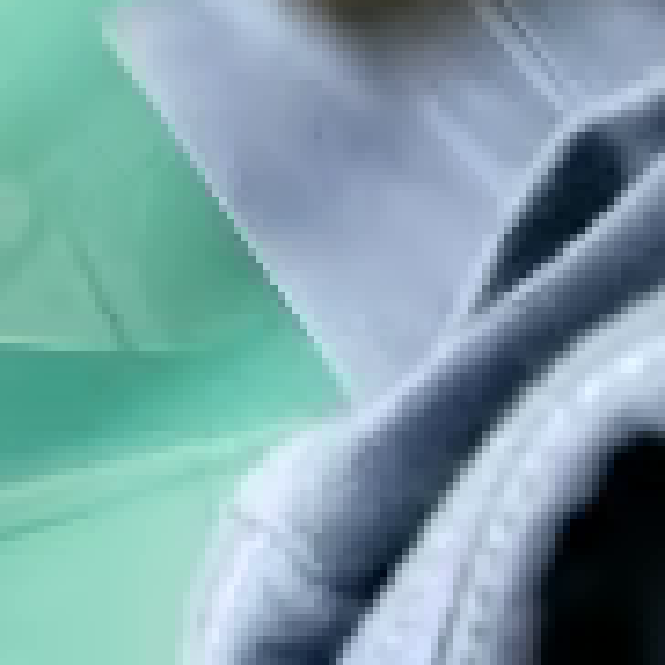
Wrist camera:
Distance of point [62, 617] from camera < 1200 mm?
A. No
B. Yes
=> B. Yes
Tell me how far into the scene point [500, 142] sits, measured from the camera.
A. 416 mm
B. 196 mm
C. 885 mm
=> A. 416 mm
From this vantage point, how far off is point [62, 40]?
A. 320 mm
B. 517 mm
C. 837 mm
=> B. 517 mm
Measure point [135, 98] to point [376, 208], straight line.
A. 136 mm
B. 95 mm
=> B. 95 mm
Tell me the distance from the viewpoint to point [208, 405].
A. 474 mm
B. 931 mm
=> A. 474 mm
